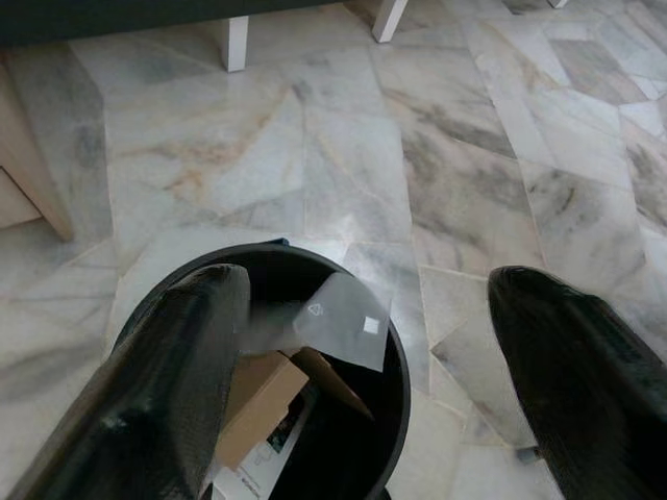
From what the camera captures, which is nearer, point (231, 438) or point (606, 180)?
point (231, 438)

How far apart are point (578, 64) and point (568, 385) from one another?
1.398 m

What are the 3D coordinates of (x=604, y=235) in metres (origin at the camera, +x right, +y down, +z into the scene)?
(0.621, -0.021, 0.964)

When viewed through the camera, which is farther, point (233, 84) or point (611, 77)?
point (611, 77)

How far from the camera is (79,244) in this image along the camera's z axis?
66.7cm

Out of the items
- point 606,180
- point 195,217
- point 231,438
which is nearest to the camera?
point 231,438

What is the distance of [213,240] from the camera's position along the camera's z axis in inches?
28.86

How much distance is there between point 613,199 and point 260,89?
86.8 cm

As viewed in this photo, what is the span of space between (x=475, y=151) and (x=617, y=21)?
84.2 centimetres

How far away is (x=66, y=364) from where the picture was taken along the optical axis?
1.972 ft

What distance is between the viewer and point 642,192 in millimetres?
1055

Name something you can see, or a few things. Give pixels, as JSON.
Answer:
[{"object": "clear plastic sheet", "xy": [334, 311]}]

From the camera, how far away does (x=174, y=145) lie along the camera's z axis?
78.6cm

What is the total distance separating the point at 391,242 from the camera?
810 mm

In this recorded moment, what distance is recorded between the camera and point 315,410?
21.05 inches

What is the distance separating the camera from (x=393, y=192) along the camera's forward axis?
2.804ft

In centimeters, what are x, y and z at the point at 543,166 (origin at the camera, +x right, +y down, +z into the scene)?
(49.3, -18.8, 99.5)

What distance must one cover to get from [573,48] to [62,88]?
1.295 m
